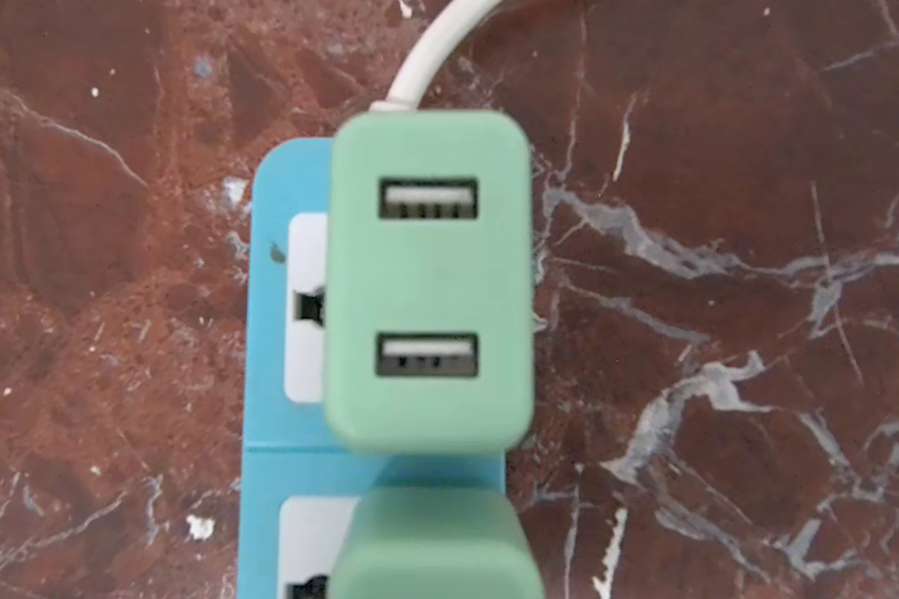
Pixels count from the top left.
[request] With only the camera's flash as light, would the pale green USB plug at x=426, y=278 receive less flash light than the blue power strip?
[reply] no
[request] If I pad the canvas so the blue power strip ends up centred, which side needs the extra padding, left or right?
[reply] left
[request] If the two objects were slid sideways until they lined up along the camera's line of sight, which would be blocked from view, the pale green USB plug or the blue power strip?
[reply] the blue power strip
